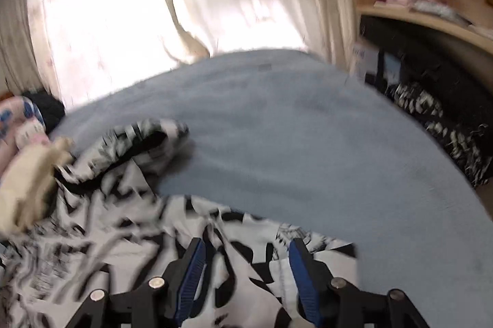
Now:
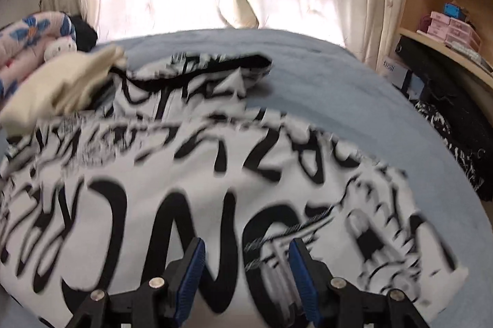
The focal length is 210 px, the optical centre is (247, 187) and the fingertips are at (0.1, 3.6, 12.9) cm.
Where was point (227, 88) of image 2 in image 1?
[127, 187]
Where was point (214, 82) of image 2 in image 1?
[122, 178]
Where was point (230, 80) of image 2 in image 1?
[129, 176]
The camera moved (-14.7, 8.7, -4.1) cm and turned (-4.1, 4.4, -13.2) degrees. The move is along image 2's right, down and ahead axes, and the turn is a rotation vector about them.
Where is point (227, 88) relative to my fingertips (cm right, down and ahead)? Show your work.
Match in image 1: (127, 187)
Lens distortion: too large to triangulate
Depth by eye ~ 28.2 cm
Right of the camera ~ -2.9 cm
Down from the camera ~ -14.6 cm
From the fingertips = (right, down, depth) - fingertips = (-2.9, -14.6, 28.2) - (0.1, 3.6, 12.9) = (-3.0, -18.2, 15.3) cm
Would closing now pinch that exact spot? no
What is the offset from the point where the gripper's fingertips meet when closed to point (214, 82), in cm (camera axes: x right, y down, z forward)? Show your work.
Match in image 1: (122, 178)
Lens distortion: too large to triangulate
Depth by eye ~ 29.3 cm
Right of the camera ~ -5.0 cm
Down from the camera ~ -16.3 cm
From the fingertips = (right, down, depth) - fingertips = (-5.0, -16.3, 29.3) - (0.1, 3.6, 12.9) = (-5.1, -19.9, 16.4) cm
Would closing now pinch that exact spot? no
